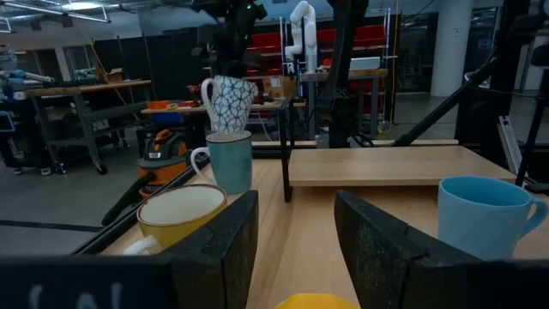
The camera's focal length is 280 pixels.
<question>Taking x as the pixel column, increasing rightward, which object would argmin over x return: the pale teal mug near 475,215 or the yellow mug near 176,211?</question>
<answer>the yellow mug</answer>
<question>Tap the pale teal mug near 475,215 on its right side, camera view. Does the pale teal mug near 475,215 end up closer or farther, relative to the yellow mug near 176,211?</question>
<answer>closer</answer>
